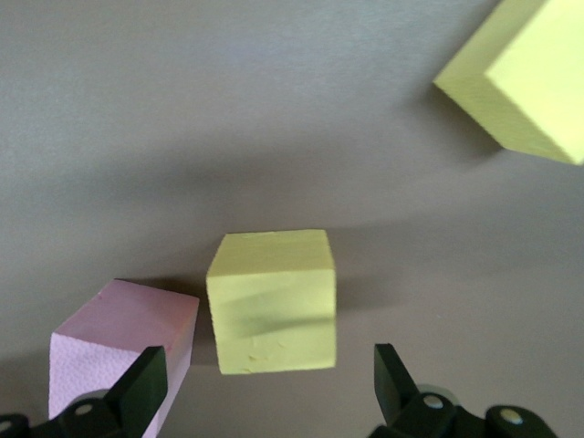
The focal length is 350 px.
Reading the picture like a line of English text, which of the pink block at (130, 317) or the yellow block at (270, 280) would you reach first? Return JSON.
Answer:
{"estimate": "the pink block"}
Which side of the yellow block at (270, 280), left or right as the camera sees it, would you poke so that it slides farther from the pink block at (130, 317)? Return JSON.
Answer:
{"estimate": "left"}
